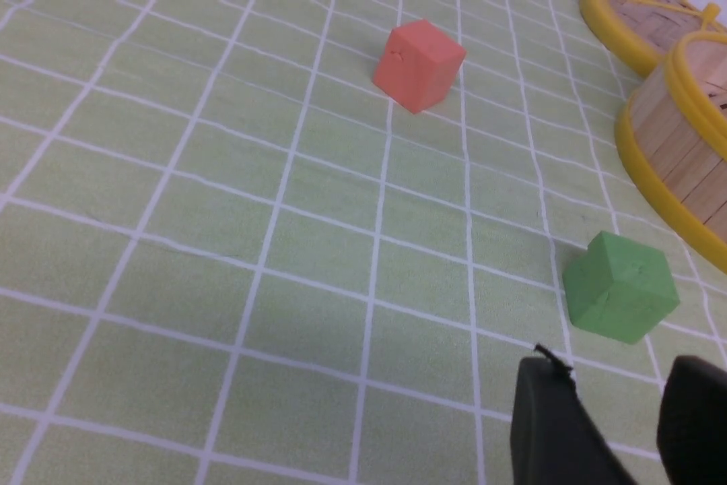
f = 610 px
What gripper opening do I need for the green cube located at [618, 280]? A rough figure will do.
Side to side, the width of the green cube located at [618, 280] is about 5 cm.

